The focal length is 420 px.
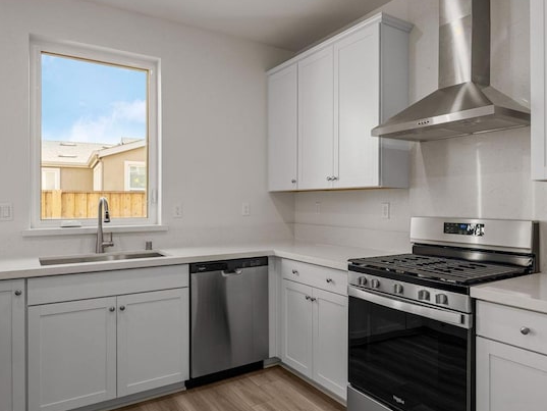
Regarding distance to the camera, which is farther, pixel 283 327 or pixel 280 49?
pixel 280 49

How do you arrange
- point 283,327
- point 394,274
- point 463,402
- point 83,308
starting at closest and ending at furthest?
point 463,402 → point 394,274 → point 83,308 → point 283,327

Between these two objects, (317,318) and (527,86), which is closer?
(527,86)

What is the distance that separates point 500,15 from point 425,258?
136 centimetres

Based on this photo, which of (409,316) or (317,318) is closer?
(409,316)

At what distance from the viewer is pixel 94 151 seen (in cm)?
307

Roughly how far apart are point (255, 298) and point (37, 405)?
135 centimetres

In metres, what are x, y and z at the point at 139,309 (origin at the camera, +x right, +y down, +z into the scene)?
(-0.80, 0.62, 2.52)

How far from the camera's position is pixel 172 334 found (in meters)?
2.63

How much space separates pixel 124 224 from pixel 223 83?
1.38 metres

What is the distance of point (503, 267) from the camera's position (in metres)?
1.97

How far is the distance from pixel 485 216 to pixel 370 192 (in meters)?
0.90

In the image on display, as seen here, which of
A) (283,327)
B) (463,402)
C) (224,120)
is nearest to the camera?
(463,402)

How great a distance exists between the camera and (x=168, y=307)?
103 inches

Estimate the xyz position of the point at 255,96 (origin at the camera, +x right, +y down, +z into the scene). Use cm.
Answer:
(-16, -95, 362)

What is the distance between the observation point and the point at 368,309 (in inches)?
82.0

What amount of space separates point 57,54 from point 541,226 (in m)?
3.15

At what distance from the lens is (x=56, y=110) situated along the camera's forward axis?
2935 mm

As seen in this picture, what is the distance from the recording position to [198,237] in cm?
335

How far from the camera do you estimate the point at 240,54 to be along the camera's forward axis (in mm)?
3531

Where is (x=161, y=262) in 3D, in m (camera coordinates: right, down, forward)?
(-0.68, 0.35, 2.56)

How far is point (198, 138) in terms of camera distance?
3351 millimetres

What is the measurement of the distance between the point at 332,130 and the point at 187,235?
1.39 m
